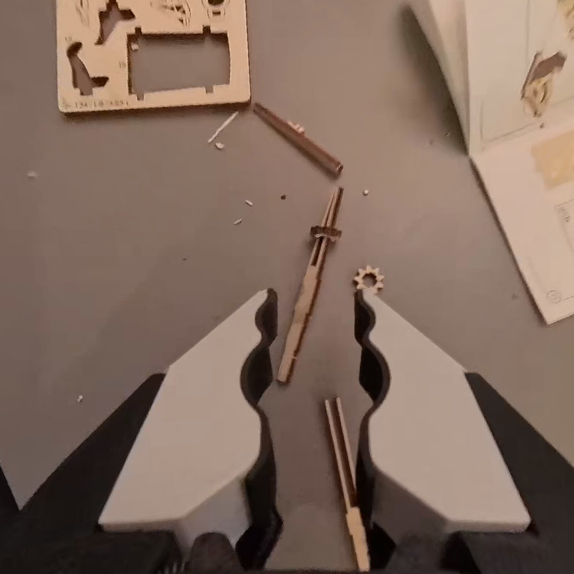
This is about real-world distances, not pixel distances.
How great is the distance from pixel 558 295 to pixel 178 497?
7.30 inches

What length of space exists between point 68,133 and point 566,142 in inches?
9.37

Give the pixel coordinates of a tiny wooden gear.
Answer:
(366, 279)

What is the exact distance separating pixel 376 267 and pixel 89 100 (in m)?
0.156

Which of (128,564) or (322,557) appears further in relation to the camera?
(322,557)

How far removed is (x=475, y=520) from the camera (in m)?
0.057

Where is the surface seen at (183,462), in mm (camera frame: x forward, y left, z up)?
(70, 18, -32)

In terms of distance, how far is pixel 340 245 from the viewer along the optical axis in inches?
7.45

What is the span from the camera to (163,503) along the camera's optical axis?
2.48 inches

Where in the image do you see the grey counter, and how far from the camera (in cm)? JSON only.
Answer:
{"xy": [0, 217], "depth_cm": 20.3}

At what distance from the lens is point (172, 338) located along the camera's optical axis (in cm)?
18.6

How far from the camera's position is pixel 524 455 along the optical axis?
67 millimetres

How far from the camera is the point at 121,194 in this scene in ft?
0.662

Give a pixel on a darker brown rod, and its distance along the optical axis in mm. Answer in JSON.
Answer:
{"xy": [298, 138], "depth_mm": 196}

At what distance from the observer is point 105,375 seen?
0.185 metres

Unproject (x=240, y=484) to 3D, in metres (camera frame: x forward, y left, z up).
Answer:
(0.065, 0.008, -0.034)

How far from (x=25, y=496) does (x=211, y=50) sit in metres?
0.226

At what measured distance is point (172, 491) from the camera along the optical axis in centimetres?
6.5

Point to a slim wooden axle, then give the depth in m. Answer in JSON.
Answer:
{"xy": [305, 309], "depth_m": 0.179}
